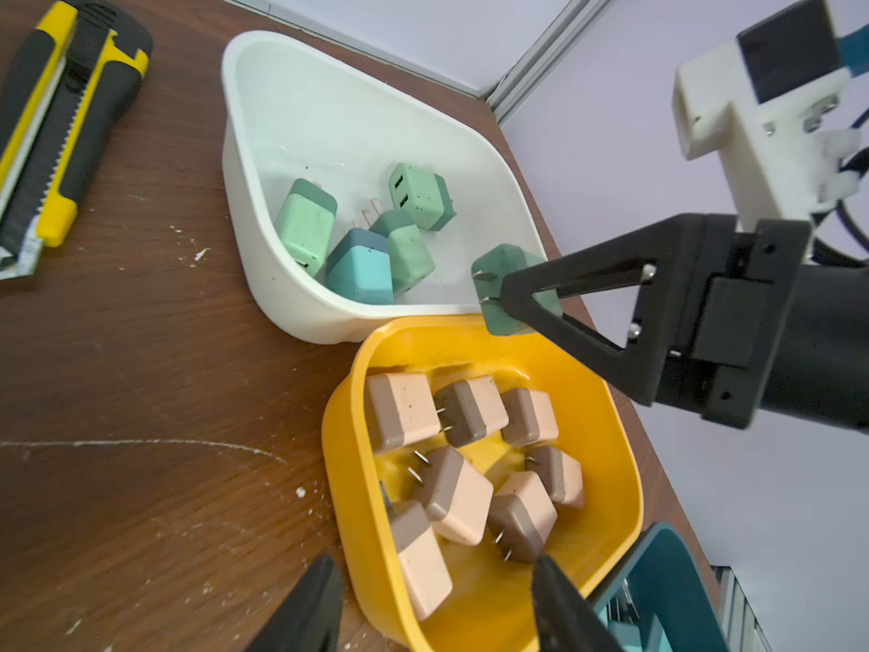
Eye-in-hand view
In this shot, the vertical image direction of the white bin at (319, 123) with respect to the yellow bin at (446, 347) is up.
As the camera sees it, getting the yellow-black utility knife at (80, 62) to the yellow bin at (446, 347) takes a move of 7.2 inches right, 5.1 inches down and 2.9 inches forward.
The answer for where the mint green plug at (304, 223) is vertically in the image relative to the yellow bin at (446, 347) is up.
To place the mint green plug at the yellow bin at (446, 347), the robot would have to move it horizontally to the right in the image.
